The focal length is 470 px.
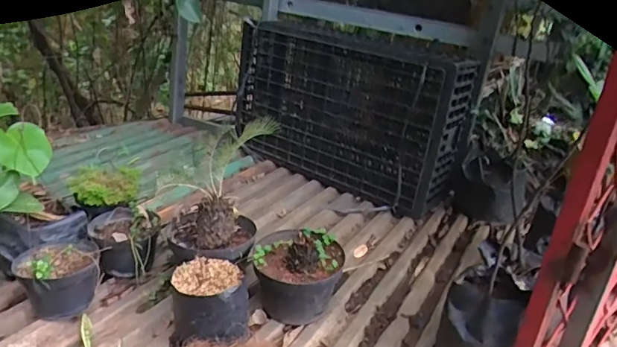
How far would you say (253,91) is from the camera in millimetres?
1906

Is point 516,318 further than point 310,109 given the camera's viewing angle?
No

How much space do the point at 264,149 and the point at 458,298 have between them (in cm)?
116.4

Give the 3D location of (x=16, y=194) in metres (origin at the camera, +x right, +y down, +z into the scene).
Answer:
(-0.625, 0.045, 1.013)

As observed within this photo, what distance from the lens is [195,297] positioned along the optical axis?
91.0cm

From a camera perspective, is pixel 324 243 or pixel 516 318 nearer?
pixel 516 318

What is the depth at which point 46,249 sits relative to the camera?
1.072 m

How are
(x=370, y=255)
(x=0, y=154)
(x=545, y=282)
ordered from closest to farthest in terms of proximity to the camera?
(x=545, y=282) < (x=0, y=154) < (x=370, y=255)

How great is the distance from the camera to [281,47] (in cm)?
177.2

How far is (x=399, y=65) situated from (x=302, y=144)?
1.685 feet

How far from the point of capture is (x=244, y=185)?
1.753m

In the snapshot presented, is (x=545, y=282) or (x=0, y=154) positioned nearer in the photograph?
(x=545, y=282)

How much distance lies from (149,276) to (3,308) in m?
0.311

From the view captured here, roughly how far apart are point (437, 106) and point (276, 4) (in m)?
0.886

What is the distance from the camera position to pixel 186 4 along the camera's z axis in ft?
4.655

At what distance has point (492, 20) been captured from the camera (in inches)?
55.47

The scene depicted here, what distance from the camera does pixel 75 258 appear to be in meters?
1.048

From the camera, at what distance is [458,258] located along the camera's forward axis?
142.2cm

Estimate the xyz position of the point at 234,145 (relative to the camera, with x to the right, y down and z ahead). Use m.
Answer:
(-0.176, -0.066, 1.123)

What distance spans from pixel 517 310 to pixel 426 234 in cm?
70.0

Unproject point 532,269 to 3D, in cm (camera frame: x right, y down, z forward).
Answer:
(50.0, 21.6, 105.9)

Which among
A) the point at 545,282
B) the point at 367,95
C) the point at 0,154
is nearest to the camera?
the point at 545,282

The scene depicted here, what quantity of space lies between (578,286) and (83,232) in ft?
3.449
